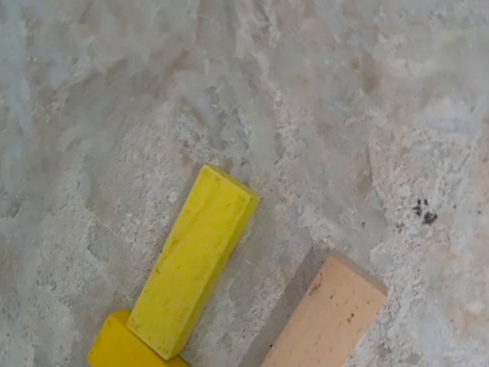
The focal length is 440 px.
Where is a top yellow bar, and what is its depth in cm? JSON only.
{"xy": [219, 208], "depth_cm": 20.2}
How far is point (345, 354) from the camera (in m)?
0.187
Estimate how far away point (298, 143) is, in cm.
20.4
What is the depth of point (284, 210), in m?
0.207
